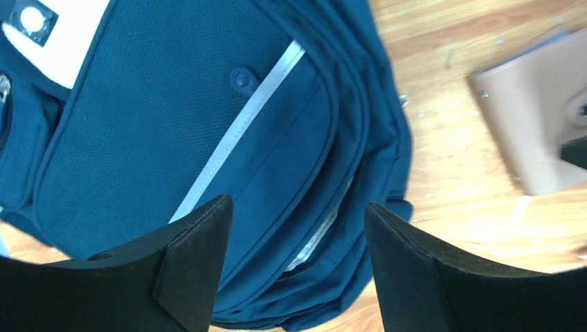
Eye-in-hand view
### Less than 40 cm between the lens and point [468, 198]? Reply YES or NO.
YES

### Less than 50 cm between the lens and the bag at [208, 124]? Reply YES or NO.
YES

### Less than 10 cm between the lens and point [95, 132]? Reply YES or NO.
NO

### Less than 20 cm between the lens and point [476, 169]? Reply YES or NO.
NO

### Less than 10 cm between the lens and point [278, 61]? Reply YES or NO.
NO

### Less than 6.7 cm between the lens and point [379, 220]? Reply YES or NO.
NO

